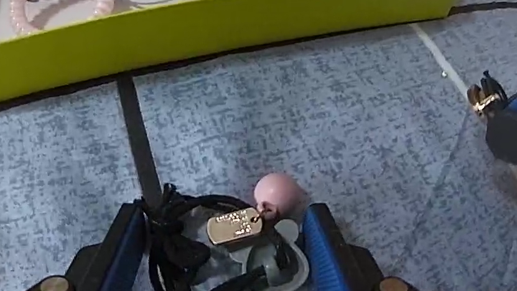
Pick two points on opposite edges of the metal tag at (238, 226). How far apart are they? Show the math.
True size: about 1.7 cm
Opposite edges: (207, 234), (262, 221)
Size in the image = sqrt((262 - 207)^2 + (234 - 221)^2) = 57 px
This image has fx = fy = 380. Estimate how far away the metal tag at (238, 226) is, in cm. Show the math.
Depth = focal length * true size / size in the image = 380 * 1.7 / 57 = 11.3 cm
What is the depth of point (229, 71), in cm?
16.1
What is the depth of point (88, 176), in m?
0.131
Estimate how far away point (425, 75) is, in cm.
16.9
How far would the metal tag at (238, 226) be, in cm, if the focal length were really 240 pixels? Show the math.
Depth = focal length * true size / size in the image = 240 * 1.7 / 57 = 7.2 cm
